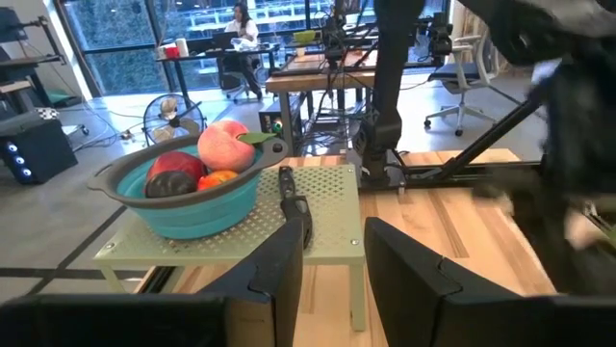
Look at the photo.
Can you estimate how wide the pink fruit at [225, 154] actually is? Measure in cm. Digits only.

7.0

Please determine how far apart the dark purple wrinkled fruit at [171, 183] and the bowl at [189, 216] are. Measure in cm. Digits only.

4.0

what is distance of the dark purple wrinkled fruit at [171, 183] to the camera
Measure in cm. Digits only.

33.4

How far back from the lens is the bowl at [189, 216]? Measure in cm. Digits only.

33.3

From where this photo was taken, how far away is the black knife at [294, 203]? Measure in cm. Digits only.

39.9

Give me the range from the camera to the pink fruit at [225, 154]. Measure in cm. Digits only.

39.1

